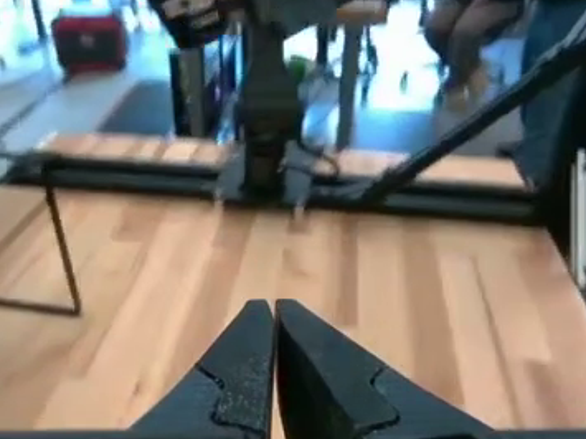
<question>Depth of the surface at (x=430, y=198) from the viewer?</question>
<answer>Its depth is about 74.7 cm.</answer>
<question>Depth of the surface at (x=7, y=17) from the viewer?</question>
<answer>Its depth is about 395.5 cm.</answer>
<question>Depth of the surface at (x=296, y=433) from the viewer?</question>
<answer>Its depth is about 8.7 cm.</answer>
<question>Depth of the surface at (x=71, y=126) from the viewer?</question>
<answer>Its depth is about 290.8 cm.</answer>
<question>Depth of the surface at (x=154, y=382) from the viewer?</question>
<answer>Its depth is about 47.3 cm.</answer>
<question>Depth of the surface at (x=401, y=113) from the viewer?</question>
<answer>Its depth is about 336.5 cm.</answer>
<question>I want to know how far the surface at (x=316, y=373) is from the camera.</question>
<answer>I'd say 7.5 cm.</answer>
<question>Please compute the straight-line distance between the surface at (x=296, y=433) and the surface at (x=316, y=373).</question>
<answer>I get 1.7 cm.</answer>
